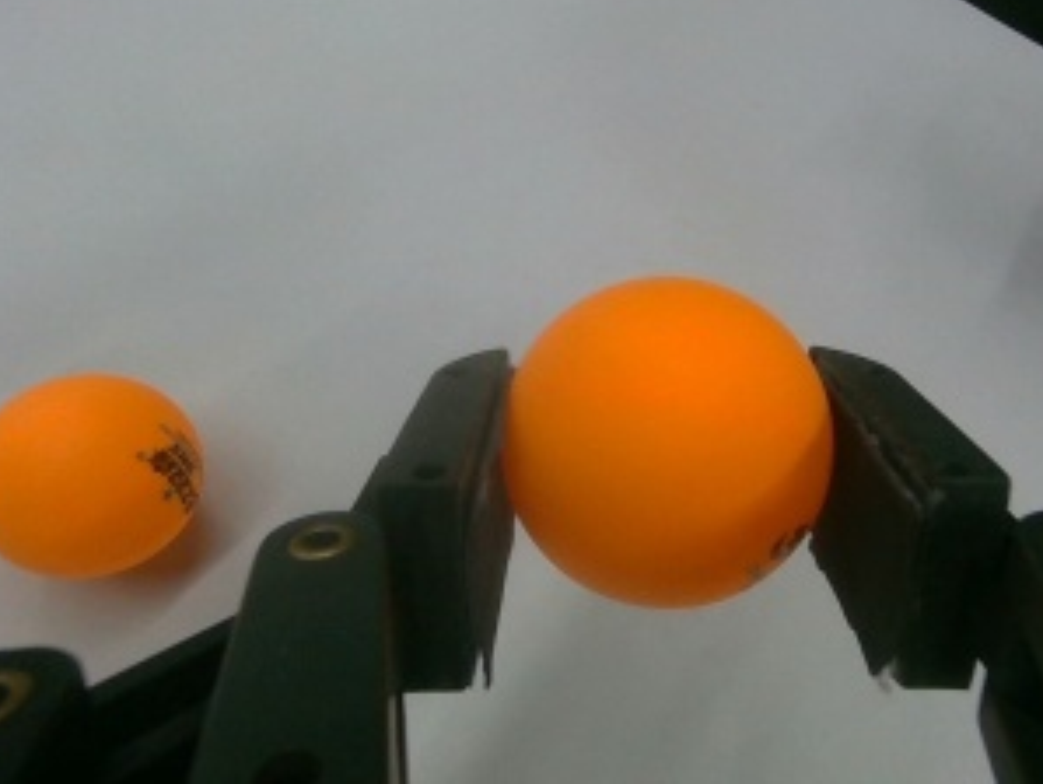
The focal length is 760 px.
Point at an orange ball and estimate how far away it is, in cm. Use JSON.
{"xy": [670, 414], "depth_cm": 7.0}
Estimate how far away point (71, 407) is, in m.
0.142
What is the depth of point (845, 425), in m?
0.079
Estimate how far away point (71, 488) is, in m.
0.137
